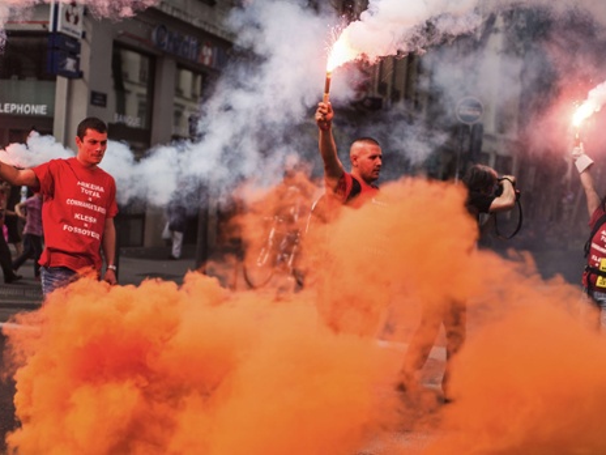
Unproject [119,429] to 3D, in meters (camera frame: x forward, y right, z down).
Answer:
(3.94, -0.83, 0.92)

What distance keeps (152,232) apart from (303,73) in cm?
739

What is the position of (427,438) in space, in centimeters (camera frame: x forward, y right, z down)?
(483, 70, 119)

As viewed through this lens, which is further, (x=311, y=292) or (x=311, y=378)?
(x=311, y=292)

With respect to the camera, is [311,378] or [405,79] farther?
[405,79]

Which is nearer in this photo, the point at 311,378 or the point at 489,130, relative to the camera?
the point at 311,378

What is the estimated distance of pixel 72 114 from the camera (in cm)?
1653

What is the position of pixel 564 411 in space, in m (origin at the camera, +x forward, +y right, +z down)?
(4.96, 1.52, 1.06)

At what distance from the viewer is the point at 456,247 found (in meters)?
5.72

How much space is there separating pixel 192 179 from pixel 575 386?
800cm

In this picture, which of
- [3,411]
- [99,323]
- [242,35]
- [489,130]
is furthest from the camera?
[489,130]

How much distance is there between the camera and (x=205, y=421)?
407cm

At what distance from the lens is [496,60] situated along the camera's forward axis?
18855 millimetres

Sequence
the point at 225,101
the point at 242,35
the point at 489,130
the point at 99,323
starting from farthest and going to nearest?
the point at 489,130 > the point at 242,35 > the point at 225,101 > the point at 99,323

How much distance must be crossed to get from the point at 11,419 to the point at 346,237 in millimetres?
2247

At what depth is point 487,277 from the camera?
6.92 meters

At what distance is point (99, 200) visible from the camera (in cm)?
501

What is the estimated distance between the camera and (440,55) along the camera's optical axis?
19.9 m

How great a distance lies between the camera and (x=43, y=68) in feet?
55.1

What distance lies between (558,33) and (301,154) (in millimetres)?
7227

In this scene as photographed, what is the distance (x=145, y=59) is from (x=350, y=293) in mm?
14162

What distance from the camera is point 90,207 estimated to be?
4.95 m

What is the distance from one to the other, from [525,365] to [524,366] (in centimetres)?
3
